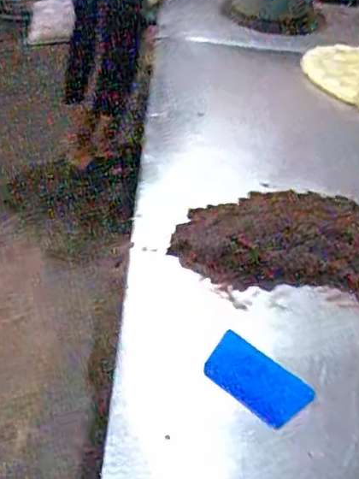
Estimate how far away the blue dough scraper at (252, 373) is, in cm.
70.5
